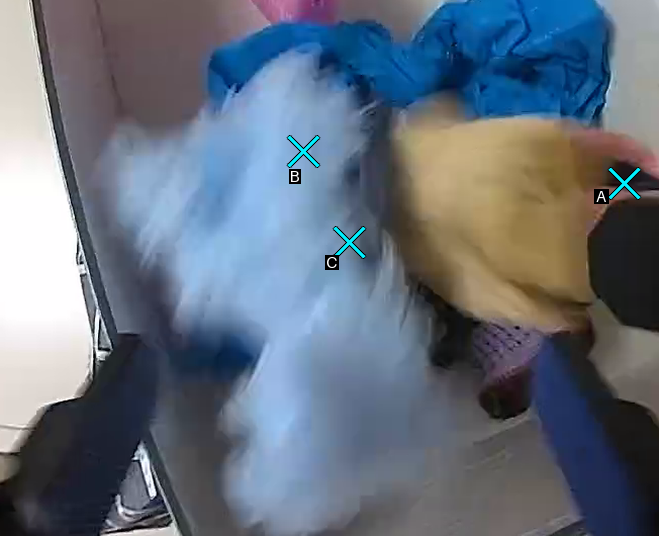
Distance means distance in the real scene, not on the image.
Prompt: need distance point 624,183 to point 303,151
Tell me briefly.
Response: Close to 11.9 centimeters.

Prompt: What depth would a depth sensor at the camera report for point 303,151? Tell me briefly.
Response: Close to 16.9 centimeters.

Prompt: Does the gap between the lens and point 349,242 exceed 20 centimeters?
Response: no

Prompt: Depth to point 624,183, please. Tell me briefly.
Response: Roughly 20.6 centimeters from the viewpoint.

